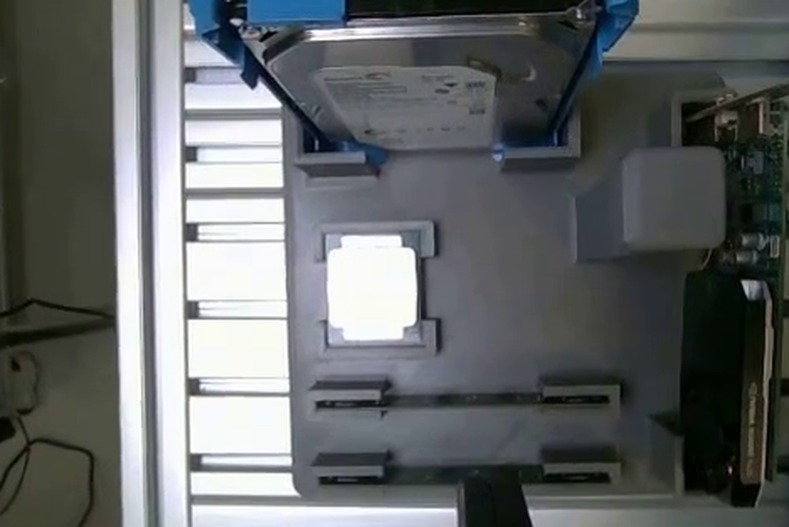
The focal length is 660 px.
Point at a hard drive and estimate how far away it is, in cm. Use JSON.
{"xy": [416, 83], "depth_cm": 22.1}
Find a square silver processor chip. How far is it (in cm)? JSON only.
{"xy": [372, 290], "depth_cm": 31.5}
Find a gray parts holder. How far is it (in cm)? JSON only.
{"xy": [525, 310], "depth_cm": 32.6}
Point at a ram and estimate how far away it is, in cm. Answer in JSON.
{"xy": [466, 399], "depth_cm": 32.4}
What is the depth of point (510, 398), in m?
0.322
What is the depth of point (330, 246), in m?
0.320
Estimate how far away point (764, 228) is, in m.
0.254
